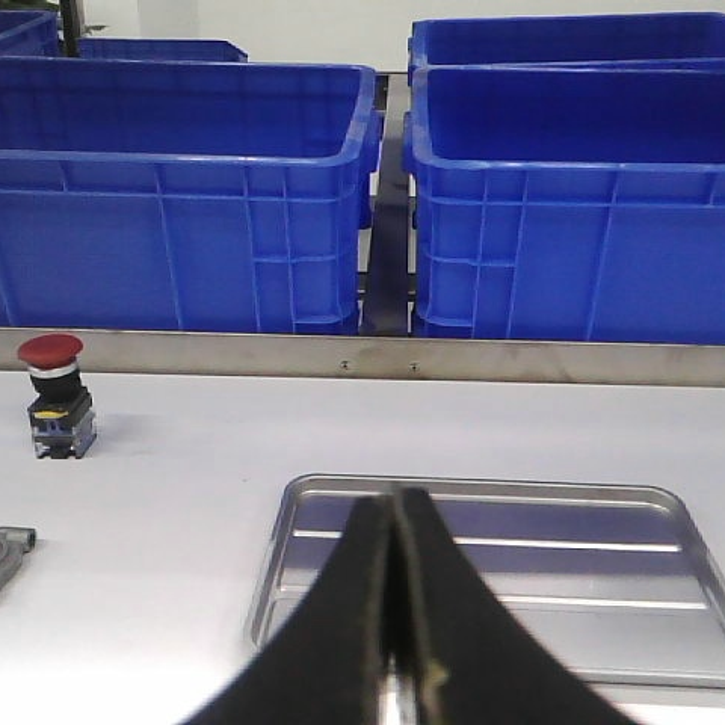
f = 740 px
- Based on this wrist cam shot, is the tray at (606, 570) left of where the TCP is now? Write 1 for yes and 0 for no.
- 0
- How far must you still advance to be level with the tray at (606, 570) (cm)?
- 22.3 centimetres.
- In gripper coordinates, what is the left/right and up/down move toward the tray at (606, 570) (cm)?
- Right 11.6 centimetres, then down 17.5 centimetres.
